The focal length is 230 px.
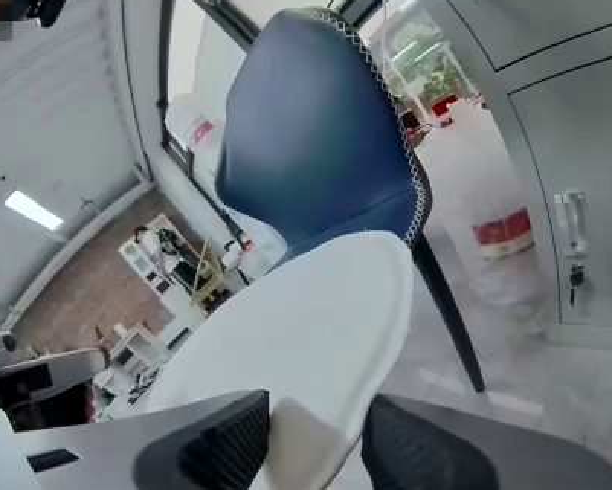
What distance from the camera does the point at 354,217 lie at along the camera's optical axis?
0.402 metres

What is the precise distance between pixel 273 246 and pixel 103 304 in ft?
13.649

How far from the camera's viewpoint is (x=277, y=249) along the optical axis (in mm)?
1271

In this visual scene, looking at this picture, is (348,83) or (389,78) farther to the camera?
(389,78)

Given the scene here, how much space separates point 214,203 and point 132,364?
10.370ft

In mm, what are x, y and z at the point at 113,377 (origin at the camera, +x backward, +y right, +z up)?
(-2693, -3109, -2001)

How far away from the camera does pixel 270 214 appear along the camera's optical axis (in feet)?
1.797

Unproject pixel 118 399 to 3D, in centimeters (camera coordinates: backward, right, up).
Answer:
(-251.9, -295.6, -226.9)

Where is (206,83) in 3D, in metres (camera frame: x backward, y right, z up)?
(-1.801, -0.876, 1.457)

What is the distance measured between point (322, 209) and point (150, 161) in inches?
166.03

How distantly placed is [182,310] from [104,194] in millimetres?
2552

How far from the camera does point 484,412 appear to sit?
35.6 cm

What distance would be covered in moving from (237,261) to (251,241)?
1.794ft

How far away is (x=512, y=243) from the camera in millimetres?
424

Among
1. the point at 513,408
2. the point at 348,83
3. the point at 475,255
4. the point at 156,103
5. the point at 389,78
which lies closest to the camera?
the point at 348,83

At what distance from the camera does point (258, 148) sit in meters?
0.453

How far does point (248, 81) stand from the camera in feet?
1.357

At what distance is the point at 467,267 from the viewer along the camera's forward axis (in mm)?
552

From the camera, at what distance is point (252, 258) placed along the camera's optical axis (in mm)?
1515

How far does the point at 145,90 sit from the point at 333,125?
10.243 feet

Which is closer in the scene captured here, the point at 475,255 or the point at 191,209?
the point at 475,255

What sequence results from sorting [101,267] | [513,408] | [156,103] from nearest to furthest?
[513,408] < [156,103] < [101,267]

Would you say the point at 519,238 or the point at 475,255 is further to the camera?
the point at 475,255
